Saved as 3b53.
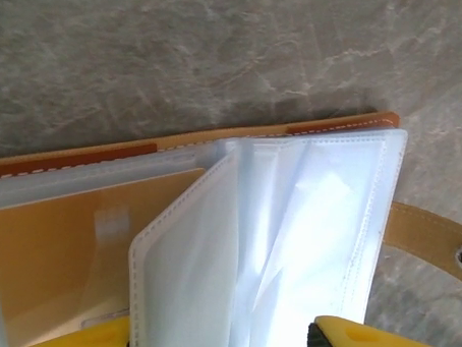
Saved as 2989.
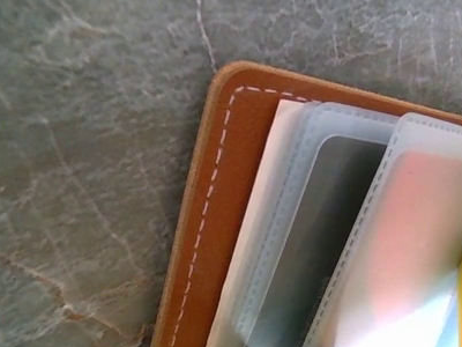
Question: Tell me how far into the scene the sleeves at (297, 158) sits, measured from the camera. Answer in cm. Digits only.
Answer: 7.6

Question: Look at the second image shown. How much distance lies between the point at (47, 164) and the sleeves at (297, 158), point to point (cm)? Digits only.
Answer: 3.8

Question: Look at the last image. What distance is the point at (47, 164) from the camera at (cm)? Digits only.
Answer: 6.6

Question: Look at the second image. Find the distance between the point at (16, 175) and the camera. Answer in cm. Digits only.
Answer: 6.5

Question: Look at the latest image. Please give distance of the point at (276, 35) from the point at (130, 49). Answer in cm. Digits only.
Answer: 2.3

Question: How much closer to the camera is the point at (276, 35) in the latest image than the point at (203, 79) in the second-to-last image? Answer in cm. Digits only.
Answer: 3.4

